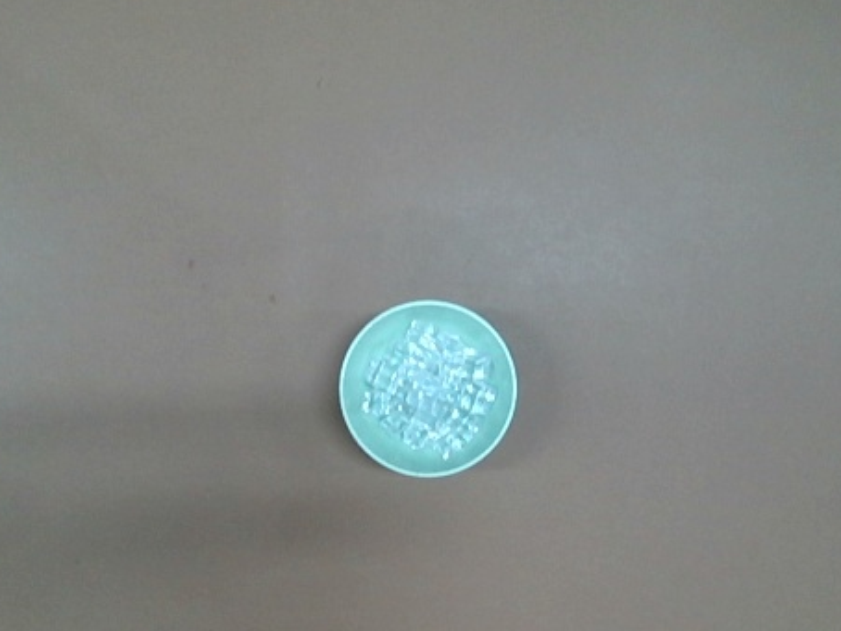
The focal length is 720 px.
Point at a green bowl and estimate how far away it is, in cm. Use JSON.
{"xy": [426, 387], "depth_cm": 57.1}
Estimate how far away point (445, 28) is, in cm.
55.3
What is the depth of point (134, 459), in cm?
60.3
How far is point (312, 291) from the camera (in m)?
0.583
